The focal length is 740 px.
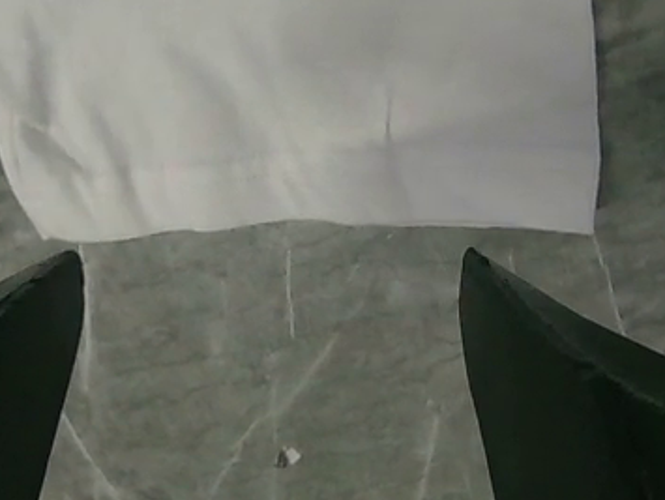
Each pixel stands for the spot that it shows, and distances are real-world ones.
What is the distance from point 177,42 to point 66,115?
0.159 ft

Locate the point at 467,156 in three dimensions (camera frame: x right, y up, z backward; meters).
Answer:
(0.035, 0.025, -0.194)

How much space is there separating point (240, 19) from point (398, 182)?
62 millimetres

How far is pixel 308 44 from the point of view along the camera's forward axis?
19.2cm

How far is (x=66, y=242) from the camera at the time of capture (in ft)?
0.820

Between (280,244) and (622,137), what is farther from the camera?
(280,244)

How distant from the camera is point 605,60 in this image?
0.576 feet

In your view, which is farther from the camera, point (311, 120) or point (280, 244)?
point (280, 244)

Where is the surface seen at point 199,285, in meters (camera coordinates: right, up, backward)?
(-0.044, -0.011, -0.240)

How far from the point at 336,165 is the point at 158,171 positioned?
0.058 meters

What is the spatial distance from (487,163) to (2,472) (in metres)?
0.134

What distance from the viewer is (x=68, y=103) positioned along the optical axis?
22.3 centimetres

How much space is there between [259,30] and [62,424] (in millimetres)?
182

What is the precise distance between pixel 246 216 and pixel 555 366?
138 mm

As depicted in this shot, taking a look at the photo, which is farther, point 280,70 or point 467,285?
point 280,70

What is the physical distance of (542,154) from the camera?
189 mm

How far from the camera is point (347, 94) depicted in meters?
0.196

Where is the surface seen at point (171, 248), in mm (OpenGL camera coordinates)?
(-52, 1, -238)

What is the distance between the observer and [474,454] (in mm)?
239

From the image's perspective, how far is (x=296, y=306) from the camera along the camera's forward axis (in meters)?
0.233

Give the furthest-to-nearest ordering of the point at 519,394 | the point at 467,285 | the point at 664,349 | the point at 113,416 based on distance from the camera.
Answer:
the point at 113,416 > the point at 664,349 > the point at 467,285 > the point at 519,394

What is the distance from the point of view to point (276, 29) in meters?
0.193

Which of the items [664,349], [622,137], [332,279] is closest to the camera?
[622,137]
